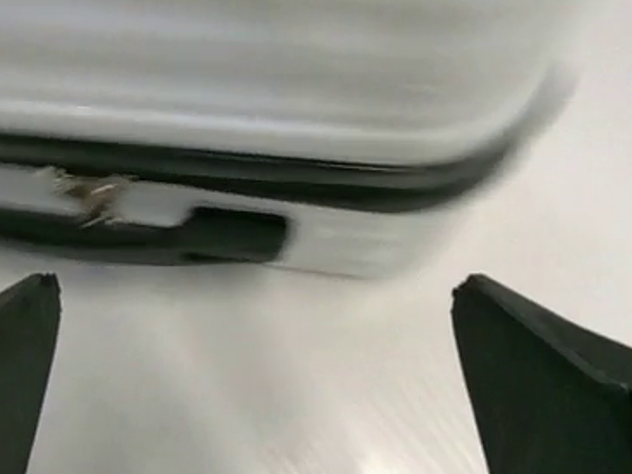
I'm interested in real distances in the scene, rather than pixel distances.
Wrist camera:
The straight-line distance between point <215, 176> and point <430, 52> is 93 millimetres.
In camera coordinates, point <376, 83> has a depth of 229 millimetres.
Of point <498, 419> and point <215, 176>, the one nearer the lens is point <498, 419>.
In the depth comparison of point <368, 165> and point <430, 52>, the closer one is point <430, 52>.
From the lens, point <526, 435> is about 115 millimetres away.
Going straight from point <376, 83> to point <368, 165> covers 37 millimetres.
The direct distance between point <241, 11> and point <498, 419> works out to 142 millimetres.
